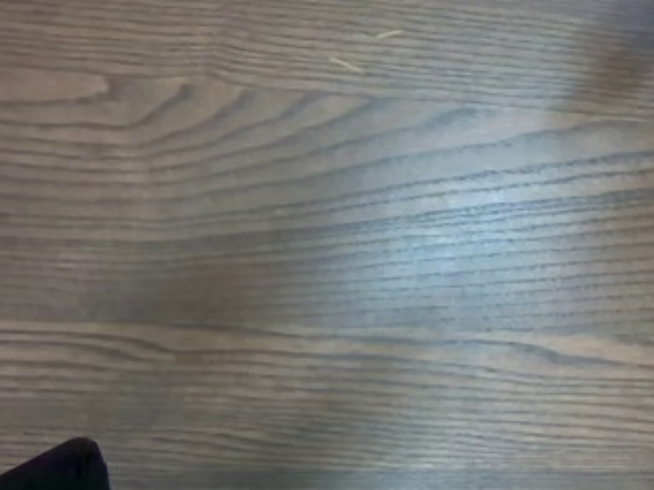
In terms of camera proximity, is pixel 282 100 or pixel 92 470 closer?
pixel 92 470

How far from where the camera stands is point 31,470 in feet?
0.29

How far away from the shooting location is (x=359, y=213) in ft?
1.12

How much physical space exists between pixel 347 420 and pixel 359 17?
209mm

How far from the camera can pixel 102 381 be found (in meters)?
0.34

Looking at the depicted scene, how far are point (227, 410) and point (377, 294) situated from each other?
93 mm

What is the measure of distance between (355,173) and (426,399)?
0.12 meters

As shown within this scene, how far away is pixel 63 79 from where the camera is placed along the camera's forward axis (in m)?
0.35

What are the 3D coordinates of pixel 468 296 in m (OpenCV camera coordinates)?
(0.074, 0.027, 0.338)

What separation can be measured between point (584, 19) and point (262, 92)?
18.0 cm

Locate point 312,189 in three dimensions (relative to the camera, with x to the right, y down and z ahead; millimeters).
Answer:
(-6, -28, 343)

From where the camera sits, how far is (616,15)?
0.35m

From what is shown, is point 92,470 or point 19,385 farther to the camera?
point 19,385

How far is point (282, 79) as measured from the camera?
1.138 feet

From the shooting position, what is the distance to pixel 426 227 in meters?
0.34

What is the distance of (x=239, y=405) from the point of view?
0.34 m

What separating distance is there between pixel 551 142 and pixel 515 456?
0.17 metres

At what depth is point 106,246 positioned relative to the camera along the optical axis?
0.34 m

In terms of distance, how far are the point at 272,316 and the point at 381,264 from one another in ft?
0.20

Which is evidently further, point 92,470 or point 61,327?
point 61,327

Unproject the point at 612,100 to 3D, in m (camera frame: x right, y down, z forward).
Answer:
(0.157, -0.081, 0.343)
